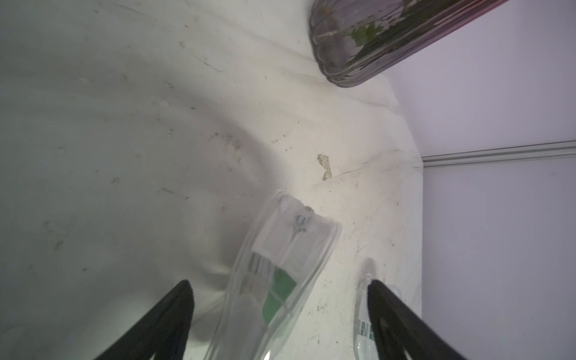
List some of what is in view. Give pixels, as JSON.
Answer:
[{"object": "mint-green charger", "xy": [276, 295]}]

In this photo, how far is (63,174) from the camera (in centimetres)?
8.3

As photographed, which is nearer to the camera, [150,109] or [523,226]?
[150,109]

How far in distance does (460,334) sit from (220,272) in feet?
2.456

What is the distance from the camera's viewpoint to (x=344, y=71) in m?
0.232

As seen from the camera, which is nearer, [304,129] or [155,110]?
[155,110]

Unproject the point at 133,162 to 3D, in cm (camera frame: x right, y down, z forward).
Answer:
(-7.5, -0.7, 10.1)

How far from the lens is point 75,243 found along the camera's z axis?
0.277 feet

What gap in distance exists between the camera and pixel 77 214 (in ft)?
0.281

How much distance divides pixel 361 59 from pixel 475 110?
0.496 meters

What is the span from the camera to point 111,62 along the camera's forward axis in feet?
0.319

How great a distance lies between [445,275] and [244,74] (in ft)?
2.523

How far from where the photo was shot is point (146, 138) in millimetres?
106

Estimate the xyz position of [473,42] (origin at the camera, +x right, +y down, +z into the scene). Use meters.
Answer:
(0.351, -0.233, 0.373)

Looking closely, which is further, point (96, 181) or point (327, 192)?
point (327, 192)

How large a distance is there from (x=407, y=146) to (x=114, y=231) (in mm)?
617

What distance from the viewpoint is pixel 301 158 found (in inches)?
7.88

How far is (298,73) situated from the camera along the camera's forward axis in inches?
8.09
